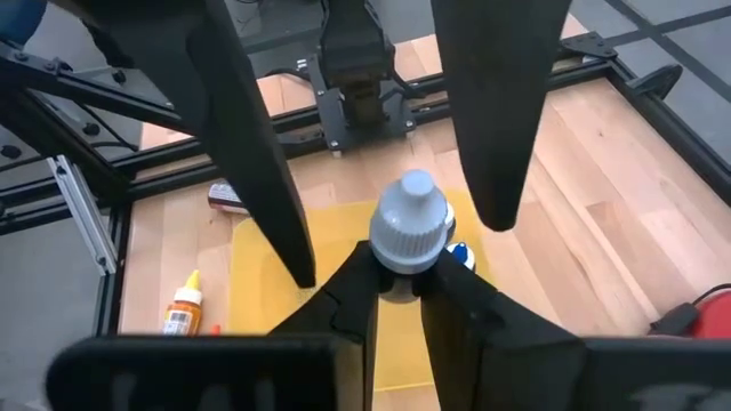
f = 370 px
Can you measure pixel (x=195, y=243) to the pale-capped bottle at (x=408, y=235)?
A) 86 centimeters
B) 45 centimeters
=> B) 45 centimeters
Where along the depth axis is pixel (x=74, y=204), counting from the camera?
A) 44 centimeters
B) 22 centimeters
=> A) 44 centimeters
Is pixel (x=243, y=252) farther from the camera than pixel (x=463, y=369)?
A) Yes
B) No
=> A) Yes
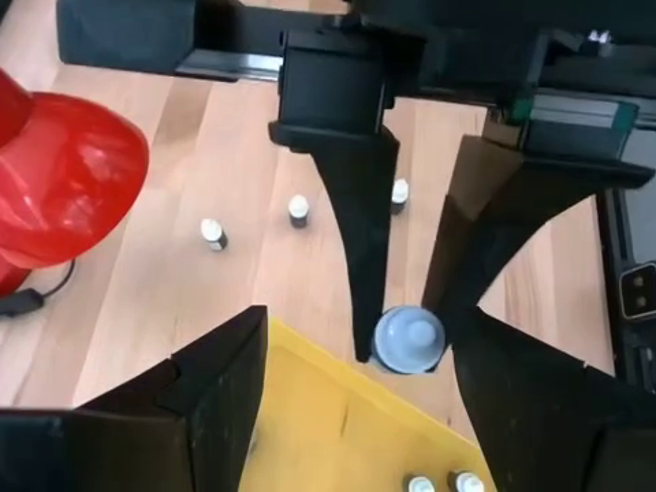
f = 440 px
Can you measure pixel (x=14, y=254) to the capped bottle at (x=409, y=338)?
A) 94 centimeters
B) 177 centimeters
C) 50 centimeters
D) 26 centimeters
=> D) 26 centimeters
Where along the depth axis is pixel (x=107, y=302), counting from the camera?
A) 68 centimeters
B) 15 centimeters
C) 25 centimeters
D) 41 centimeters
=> D) 41 centimeters
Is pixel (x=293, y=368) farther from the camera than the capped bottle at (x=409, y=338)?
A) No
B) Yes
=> B) Yes
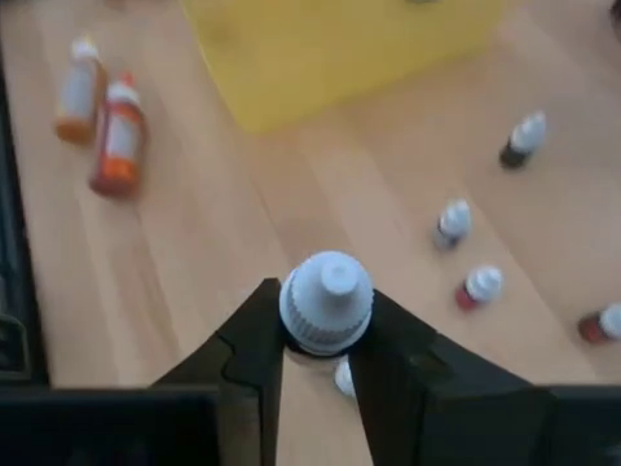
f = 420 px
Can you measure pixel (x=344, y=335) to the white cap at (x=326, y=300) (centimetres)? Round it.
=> 1 centimeter
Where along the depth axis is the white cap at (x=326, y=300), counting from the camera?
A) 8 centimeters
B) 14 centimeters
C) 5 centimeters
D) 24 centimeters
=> A) 8 centimeters
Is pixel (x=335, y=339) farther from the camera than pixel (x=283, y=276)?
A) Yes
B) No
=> B) No
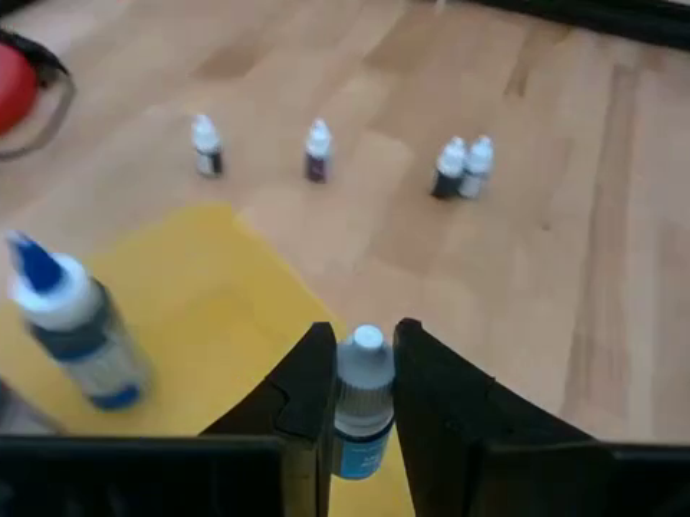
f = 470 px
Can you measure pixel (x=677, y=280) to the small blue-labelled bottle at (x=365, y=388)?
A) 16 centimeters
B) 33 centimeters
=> B) 33 centimeters
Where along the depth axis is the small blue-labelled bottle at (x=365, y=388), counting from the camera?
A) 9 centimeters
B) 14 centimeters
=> A) 9 centimeters
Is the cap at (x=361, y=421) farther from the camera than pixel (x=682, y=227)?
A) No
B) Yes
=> A) No
